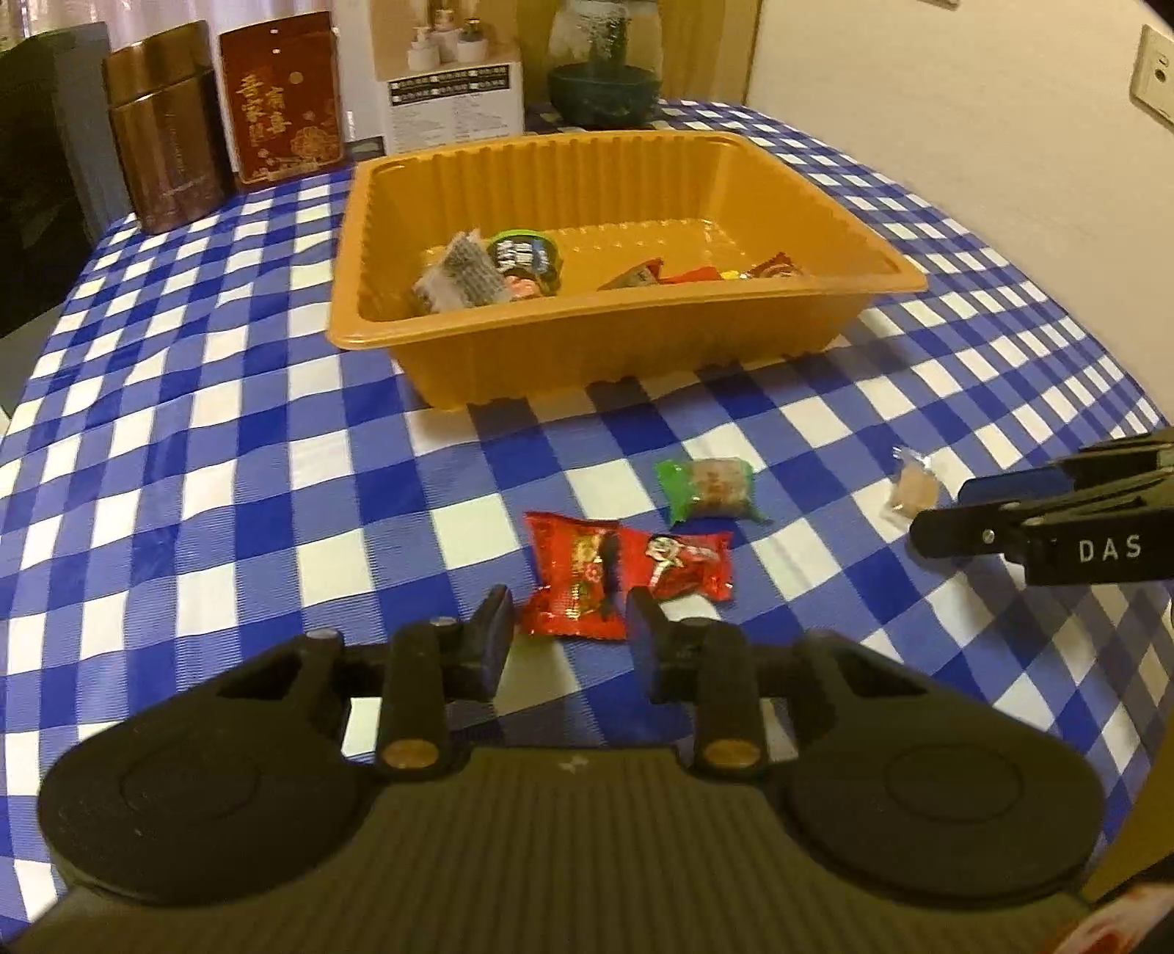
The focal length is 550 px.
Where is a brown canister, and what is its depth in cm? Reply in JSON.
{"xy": [169, 177], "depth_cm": 34.0}
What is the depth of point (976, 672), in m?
0.159
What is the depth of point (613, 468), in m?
0.224
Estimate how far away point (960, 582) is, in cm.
18.6
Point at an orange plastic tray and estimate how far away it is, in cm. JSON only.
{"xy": [621, 200], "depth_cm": 35.1}
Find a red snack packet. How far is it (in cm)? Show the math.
Pixel: (588, 561)
Endpoints: (538, 573), (731, 587)
Span in the image = sqrt((731 - 538)^2 + (587 - 573)^2) = 194 px
Real span: about 6.6 cm
Distance = focal length * real span / span in the image = 550 * 6.6 / 194 = 18.7 cm
